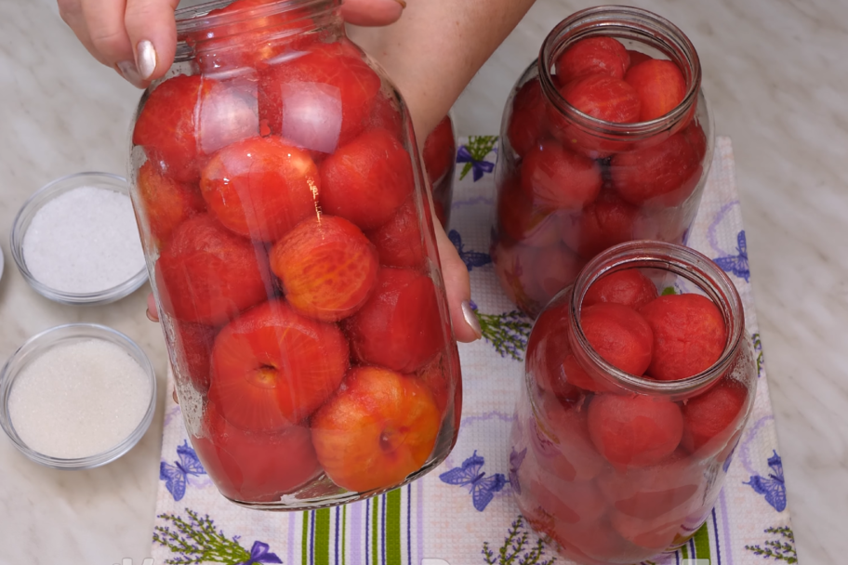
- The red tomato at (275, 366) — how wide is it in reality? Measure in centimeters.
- My estimate is 6.4 cm.
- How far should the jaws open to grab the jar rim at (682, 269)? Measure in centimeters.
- Something like 9.0 cm.
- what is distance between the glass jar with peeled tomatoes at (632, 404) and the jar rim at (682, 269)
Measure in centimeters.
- About 9.0 cm, straight-line.
